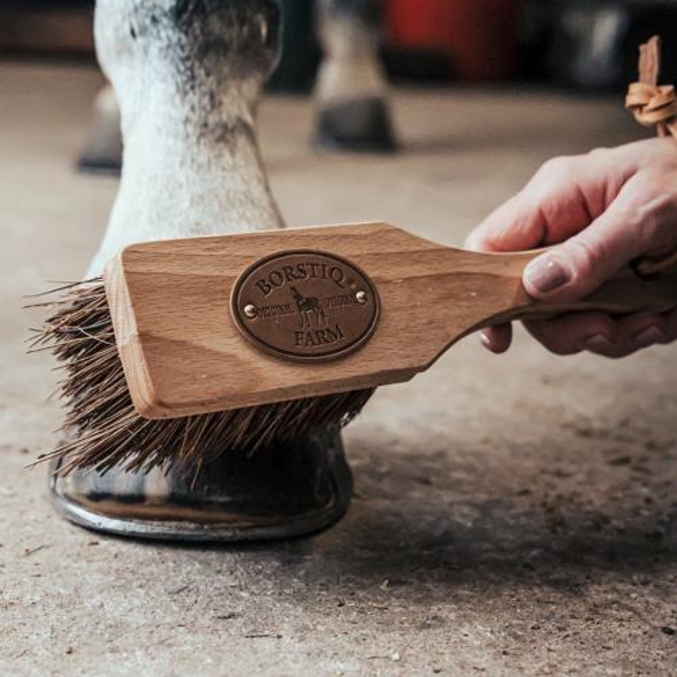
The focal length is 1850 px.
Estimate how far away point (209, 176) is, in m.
0.763
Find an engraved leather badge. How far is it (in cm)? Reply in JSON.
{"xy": [305, 305], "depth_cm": 67.6}
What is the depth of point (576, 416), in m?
0.898
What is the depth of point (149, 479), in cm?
71.7
